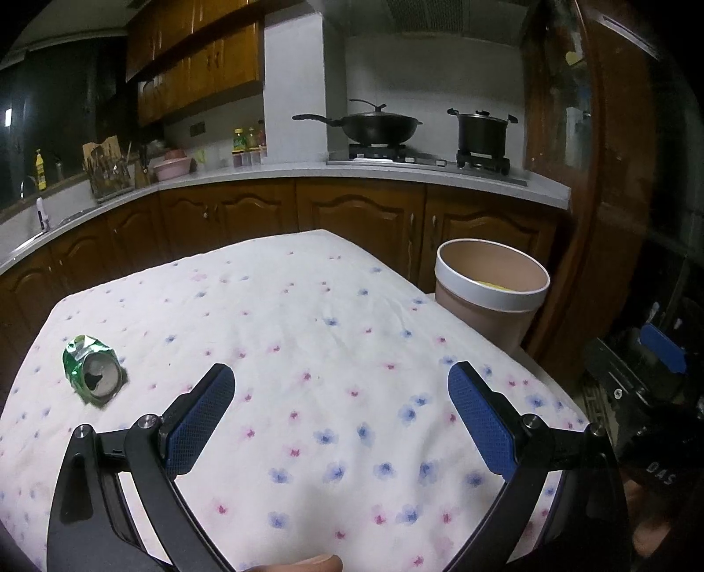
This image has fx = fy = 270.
Q1. If I drew a straight line from point (242, 382) to the flowered tablecloth at (308, 330), how long would it be?
A1. 9.6 cm

Q2. Estimate the camera's range to the wok at (379, 126).
A2. 90.2 cm

Q3. Let me know the depth of the kitchen counter at (352, 174).
A3. 81.4 cm

